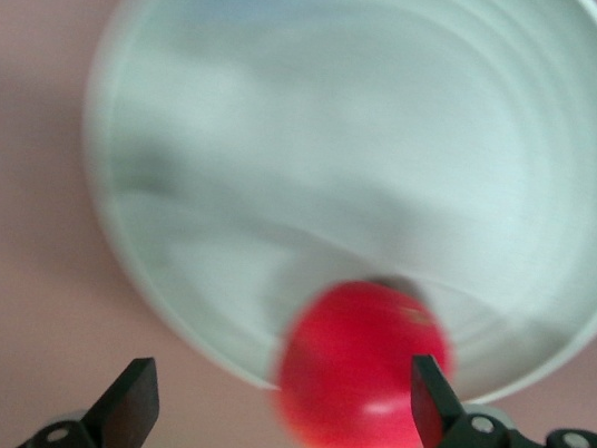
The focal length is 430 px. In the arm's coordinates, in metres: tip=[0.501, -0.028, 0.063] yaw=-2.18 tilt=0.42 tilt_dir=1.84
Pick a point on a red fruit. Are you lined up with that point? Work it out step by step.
Red fruit: pixel (362, 370)
Where the gripper would land: (291, 350)
Gap right in the picture ≈ 0.029 m
Gap up in the picture ≈ 0.004 m
Picture right, in the arm's axes = (cos(yaw), sin(yaw)) = (cos(-2.18), sin(-2.18)) = (-0.572, -0.820)
Picture up, in the arm's axes = (-sin(yaw), cos(yaw)) = (0.820, -0.572)
Move = gap right × picture right + gap up × picture up = 0.029 × (-0.572, -0.820) + 0.004 × (0.820, -0.572) = (-0.013, -0.026) m
Goal = tip + move = (0.501, -0.028) + (-0.013, -0.026) = (0.488, -0.054) m
Distance to move = √((-0.013)² + (-0.026)²) = 0.029 m
Lined up (within 0.02 m)? 0.029 ≥ 0.02, so no
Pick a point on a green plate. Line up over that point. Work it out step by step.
Green plate: pixel (400, 107)
Where the gripper would land: (291, 350)
Gap right in the picture ≈ 0.032 m
Gap up in the picture ≈ 0.087 m
Picture right, in the arm's axes = (cos(yaw), sin(yaw)) = (cos(-2.18), sin(-2.18)) = (-0.572, -0.820)
Picture up, in the arm's axes = (-sin(yaw), cos(yaw)) = (0.820, -0.572)
Move = gap right × picture right + gap up × picture up = 0.032 × (-0.572, -0.820) + 0.087 × (0.820, -0.572) = (0.053, -0.076) m
Goal = tip + move = (0.501, -0.028) + (0.053, -0.076) = (0.554, -0.104) m
Distance to move = √(0.053² + (-0.076)²) = 0.093 m
Already lined up (within 0.02 m)? 0.093 ≥ 0.02, so no
